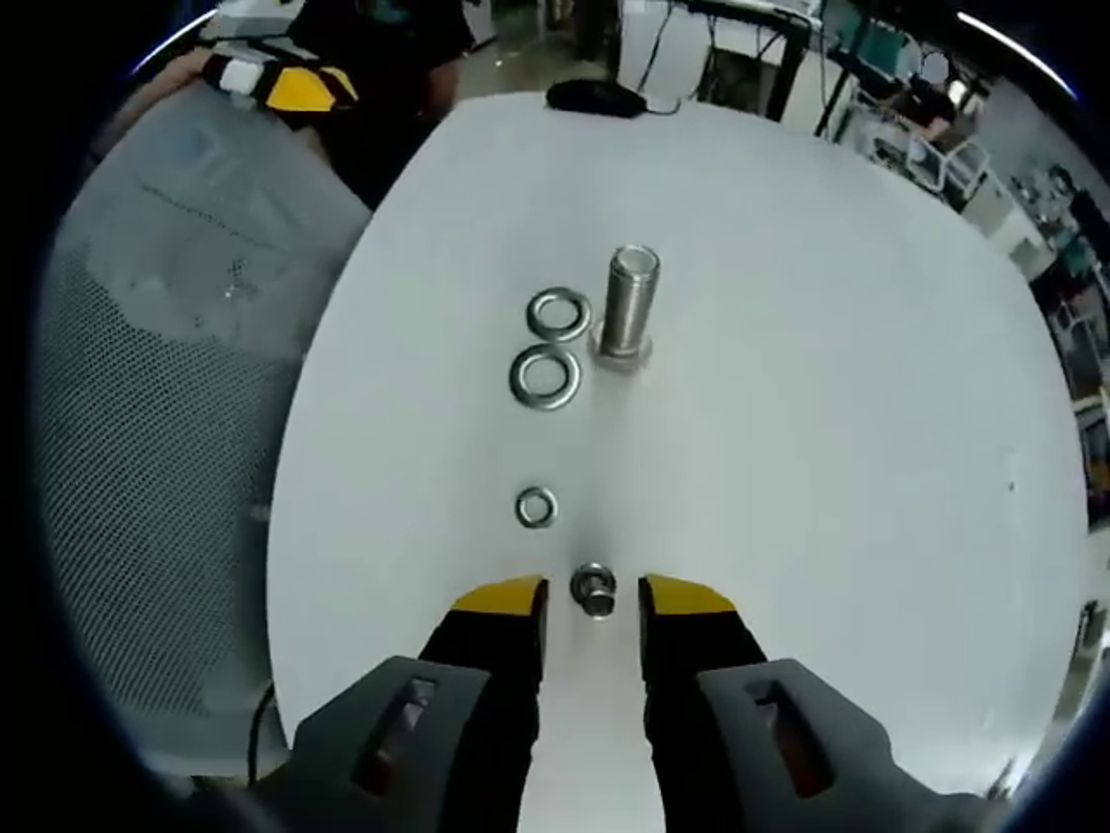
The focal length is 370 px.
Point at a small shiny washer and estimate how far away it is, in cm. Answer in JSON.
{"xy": [552, 334], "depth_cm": 19.6}
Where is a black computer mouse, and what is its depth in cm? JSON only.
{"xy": [576, 99], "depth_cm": 28.6}
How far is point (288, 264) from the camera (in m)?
0.191
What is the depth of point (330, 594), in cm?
14.6
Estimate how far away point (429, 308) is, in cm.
20.5
